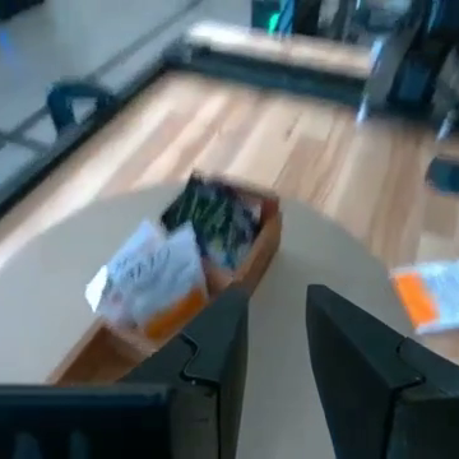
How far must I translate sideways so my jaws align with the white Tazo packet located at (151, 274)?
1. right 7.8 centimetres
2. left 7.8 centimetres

2. left 7.8 centimetres

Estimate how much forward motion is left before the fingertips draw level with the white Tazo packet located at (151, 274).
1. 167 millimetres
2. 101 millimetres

1. 167 millimetres

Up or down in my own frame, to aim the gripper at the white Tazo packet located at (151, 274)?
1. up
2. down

2. down

